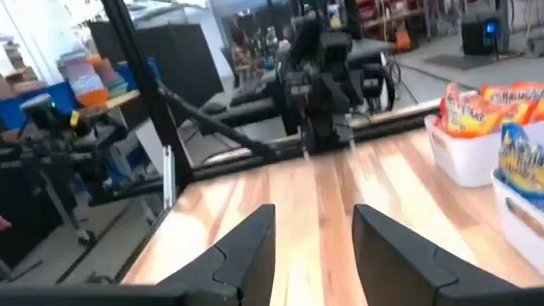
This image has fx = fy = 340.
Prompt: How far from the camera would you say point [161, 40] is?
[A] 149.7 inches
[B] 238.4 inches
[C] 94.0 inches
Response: [A]

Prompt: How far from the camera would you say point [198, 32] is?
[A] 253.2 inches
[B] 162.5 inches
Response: [B]

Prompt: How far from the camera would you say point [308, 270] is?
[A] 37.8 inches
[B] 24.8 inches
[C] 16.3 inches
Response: [C]

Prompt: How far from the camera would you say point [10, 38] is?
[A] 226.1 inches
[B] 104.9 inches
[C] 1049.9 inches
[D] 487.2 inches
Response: [B]

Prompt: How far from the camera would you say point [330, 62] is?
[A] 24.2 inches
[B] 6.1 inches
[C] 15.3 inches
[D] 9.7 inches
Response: [A]

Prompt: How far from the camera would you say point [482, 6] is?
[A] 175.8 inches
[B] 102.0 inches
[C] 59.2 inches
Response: [A]

